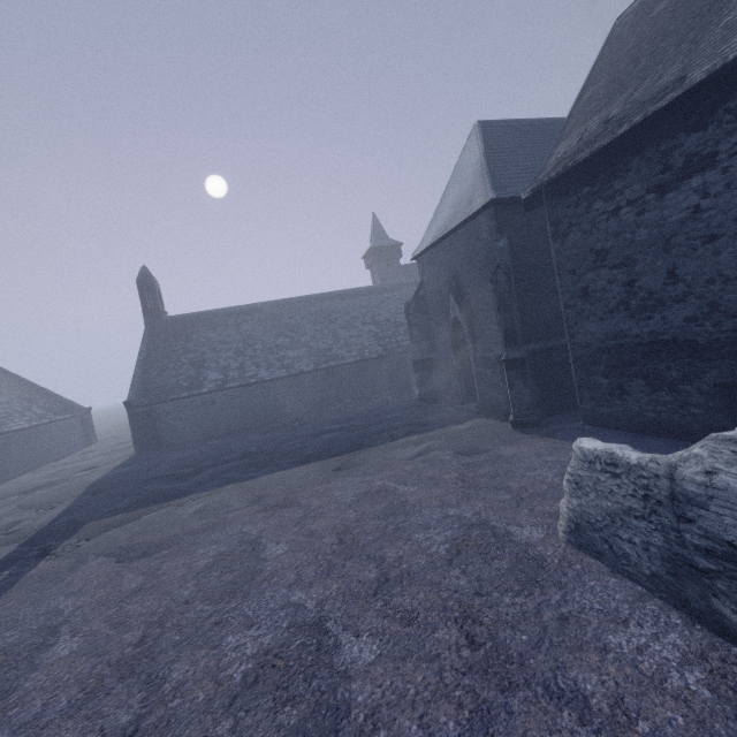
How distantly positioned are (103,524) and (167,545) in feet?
13.0

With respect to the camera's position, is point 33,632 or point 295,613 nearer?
point 295,613

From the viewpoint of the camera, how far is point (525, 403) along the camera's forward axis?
11.8 m

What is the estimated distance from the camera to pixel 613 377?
32.5 ft

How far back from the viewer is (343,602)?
5.33 meters

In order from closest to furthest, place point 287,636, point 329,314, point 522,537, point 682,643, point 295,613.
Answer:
point 682,643 → point 287,636 → point 295,613 → point 522,537 → point 329,314

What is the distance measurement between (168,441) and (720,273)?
1030 inches

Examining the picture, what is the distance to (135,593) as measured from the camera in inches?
264

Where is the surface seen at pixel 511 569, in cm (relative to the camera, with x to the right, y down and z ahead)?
(207, 291, 533)

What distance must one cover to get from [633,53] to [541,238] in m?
5.11

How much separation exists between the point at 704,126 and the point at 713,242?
7.08ft

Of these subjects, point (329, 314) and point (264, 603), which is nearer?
point (264, 603)

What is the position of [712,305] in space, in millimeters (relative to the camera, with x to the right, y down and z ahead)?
(6934, -1266, 7434)

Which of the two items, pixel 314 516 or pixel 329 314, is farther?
pixel 329 314

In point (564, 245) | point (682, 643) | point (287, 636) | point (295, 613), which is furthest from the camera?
point (564, 245)

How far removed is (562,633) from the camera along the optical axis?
4102mm

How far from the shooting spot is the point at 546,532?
19.9ft

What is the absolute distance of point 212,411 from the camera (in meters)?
24.0

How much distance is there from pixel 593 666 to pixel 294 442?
47.0 feet

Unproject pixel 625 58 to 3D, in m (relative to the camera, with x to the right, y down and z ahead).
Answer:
(6.59, -7.94, 9.43)

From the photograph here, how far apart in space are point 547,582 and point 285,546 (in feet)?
15.7

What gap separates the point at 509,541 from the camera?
237 inches

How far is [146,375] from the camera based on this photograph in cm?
2455
